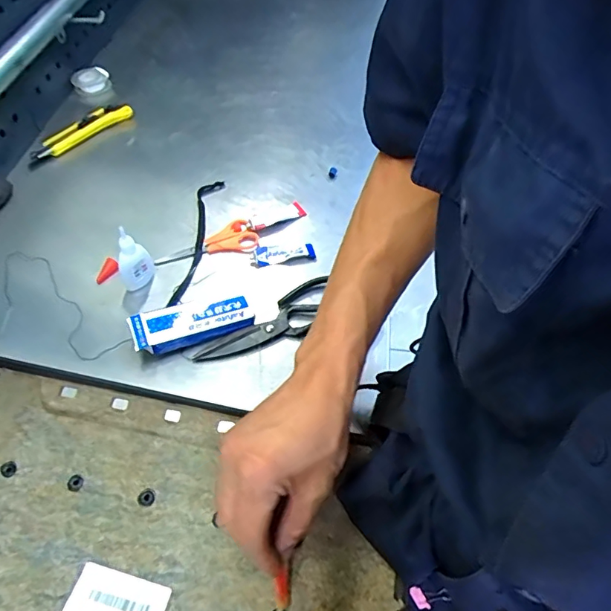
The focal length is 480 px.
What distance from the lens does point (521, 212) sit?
0.639ft

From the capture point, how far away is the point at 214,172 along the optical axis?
69.0 cm

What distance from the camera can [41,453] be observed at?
1.320 ft

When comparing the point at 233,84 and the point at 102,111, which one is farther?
the point at 233,84

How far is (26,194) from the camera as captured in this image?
24.90 inches

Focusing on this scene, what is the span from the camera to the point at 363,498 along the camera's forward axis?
37.1 cm

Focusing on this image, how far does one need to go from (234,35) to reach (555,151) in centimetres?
95.6

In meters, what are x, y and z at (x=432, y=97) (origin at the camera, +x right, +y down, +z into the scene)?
(0.082, -0.134, 0.313)

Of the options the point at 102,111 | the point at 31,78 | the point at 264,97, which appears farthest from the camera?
the point at 264,97

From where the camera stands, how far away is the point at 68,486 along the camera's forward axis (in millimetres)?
391

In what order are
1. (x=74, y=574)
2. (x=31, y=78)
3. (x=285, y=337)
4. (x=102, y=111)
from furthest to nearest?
(x=102, y=111), (x=31, y=78), (x=285, y=337), (x=74, y=574)

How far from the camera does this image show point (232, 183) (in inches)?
26.66

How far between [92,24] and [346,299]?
2.305 ft

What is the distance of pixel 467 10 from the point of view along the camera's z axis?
23.9 centimetres

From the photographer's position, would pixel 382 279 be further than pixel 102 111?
No

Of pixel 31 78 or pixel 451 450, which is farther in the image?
pixel 31 78

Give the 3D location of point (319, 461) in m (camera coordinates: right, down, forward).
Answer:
(0.010, 0.104, 0.323)

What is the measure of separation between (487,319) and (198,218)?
46.8 centimetres

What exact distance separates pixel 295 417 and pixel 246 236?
0.335 meters

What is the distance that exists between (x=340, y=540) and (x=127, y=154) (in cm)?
60.3

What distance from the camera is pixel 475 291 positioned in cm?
23.8

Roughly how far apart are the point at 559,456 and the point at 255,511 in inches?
7.30

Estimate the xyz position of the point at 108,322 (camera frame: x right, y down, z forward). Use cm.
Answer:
(-21.6, 1.8, 53.0)
